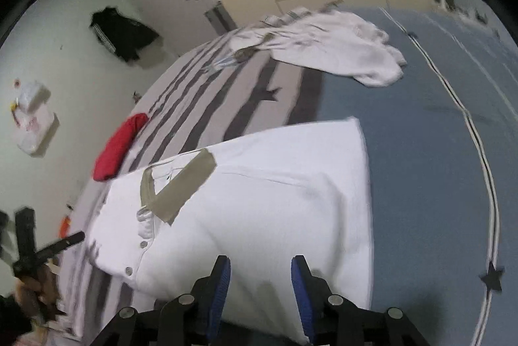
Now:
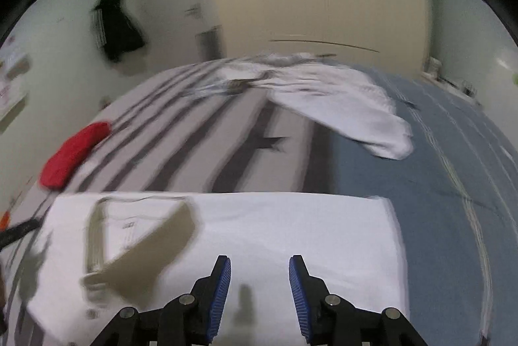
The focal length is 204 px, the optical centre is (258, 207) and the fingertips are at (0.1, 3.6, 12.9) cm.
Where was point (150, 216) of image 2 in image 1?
[181, 166]
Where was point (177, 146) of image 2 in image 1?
[200, 116]
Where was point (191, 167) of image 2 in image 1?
[210, 128]
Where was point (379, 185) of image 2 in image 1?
[365, 111]
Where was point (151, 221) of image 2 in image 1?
[181, 168]
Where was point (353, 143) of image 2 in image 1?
[343, 79]
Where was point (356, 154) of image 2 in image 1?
[344, 88]
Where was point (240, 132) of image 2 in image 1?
[245, 92]
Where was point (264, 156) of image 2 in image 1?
[262, 106]
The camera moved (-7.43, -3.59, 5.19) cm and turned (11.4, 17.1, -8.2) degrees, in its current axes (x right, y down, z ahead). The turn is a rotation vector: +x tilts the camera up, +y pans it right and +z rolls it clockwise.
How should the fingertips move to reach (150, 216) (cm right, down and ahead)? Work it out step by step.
Same point in image 1: (181, 166)
Lens distortion: too large to triangulate
Estimated depth ≈ 22.0 cm
Right of the camera ≈ -13.0 cm
Down from the camera ≈ 1.1 cm
From the fingertips = (right, down, depth) - fingertips = (-13.0, 1.1, 22.0) - (0.1, 3.6, 12.9) = (-13.1, -2.5, 9.1) cm
If I closed now, would that point be between the fingertips? no
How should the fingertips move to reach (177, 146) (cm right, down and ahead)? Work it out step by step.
Same point in image 1: (200, 116)
Lens distortion: noticeable, but triangulation still works here
Corrected for the turn = (200, 116) rotated by (-11.4, -17.1, 8.2) degrees = (146, 141)
Shift in x = 146 - 177 = -31 px
Pixels from centre = 146 - 258 = -112 px
Depth = (focal length × move right - pixels from centre × move ahead) / shift = (204 × (-7.43) - (-112) × 5.19) / (-31) = (-1515.72 - (-581.28)) / (-31) = -934.44 / (-31) = 30.1 cm
Right of the camera ≈ -13.1 cm
Down from the camera ≈ -9.8 cm
From the fingertips = (right, down, depth) - fingertips = (-13.1, -9.8, 30.1) - (0.1, 3.6, 12.9) = (-13.2, -13.4, 17.2) cm
If I closed now, would that point be between the fingertips? no
